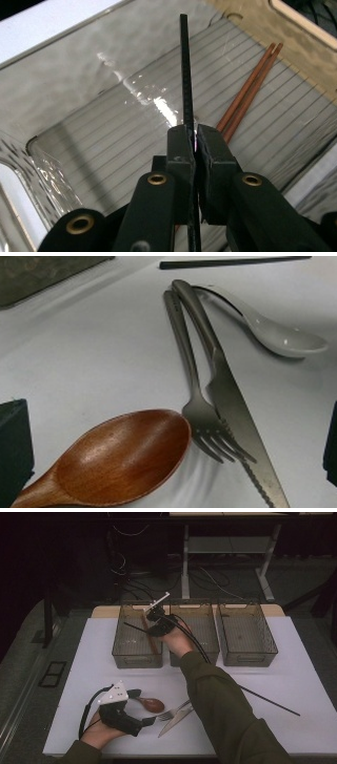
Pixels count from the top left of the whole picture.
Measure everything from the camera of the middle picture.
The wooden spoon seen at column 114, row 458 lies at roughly 5.4 inches from the camera.
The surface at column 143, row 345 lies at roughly 8.6 inches from the camera.
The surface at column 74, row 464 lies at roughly 5.1 inches from the camera.
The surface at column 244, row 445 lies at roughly 6.6 inches from the camera.
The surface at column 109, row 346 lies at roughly 8.2 inches from the camera.
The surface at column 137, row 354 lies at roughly 8.2 inches from the camera.
